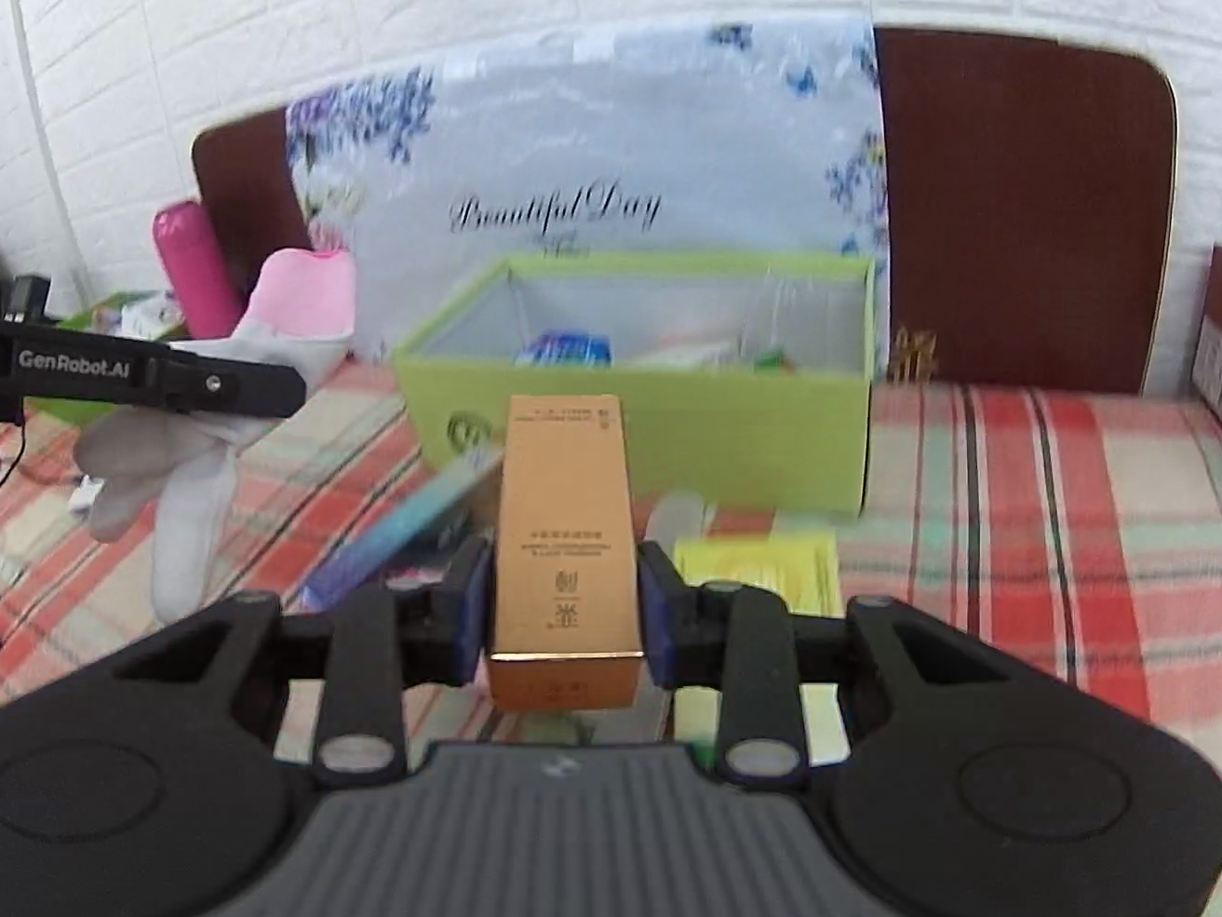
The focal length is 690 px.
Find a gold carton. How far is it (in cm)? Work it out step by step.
Location: (564, 530)
Opposite edges: (496, 553), (636, 553)
Apparent span = 636 − 496 = 140 px
True span ≈ 2.7 cm
Distance from the camera = focal length × true span ÷ apparent span = 690 × 2.7 ÷ 140 = 13.3 cm
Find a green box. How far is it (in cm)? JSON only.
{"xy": [651, 427], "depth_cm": 36.5}
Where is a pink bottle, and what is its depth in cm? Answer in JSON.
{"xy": [194, 269], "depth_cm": 61.6}
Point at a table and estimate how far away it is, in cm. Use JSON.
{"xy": [1069, 530], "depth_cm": 29.3}
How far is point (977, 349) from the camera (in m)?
0.421
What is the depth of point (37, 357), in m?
0.138
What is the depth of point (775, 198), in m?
0.433
